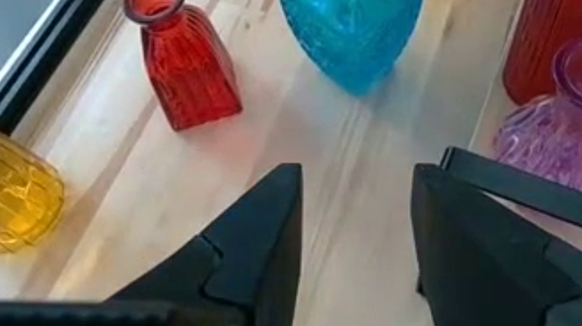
gripper needs to avoid the pink vase at 559,139 — move left or right?
left
The spot occupied by the pink vase at 559,139 is where the slim red vase at 188,61 needs to end up; what move in the camera's left/right, up/down and forward/back directions gets it there?
18.6 centimetres to the right / 4.0 centimetres down / 10.5 centimetres back
